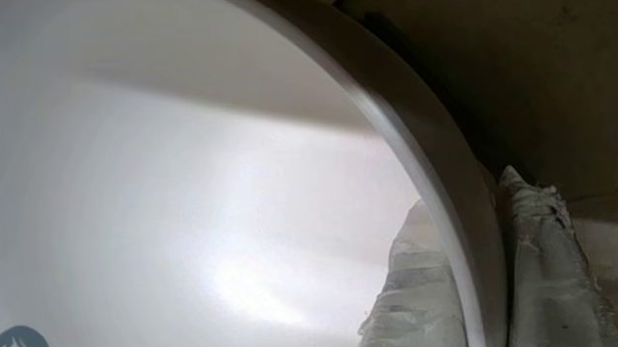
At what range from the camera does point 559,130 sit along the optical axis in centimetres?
60.7

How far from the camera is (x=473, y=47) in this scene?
63.0 cm

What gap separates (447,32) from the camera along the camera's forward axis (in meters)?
0.640

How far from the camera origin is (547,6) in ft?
1.926

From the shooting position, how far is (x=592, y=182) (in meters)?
0.602

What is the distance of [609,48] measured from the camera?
1.862 feet
